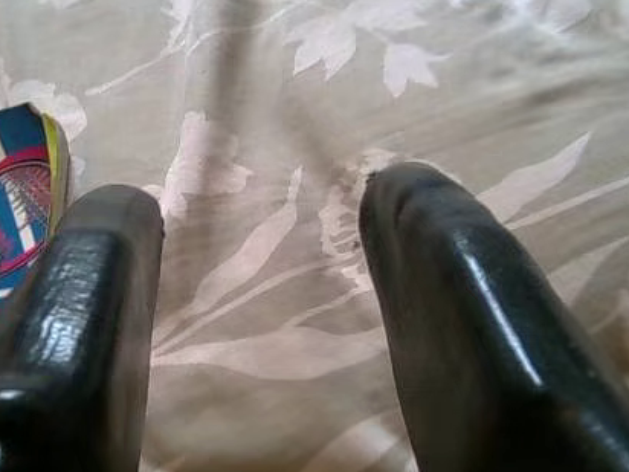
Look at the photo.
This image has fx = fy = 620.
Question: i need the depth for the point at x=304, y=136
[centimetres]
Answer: 25.4 cm

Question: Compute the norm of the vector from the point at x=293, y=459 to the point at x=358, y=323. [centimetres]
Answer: 5.1 cm

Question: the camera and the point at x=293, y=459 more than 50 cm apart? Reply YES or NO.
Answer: NO

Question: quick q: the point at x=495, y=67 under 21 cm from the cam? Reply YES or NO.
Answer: NO

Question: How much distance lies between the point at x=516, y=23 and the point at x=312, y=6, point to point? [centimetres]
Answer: 9.3 cm

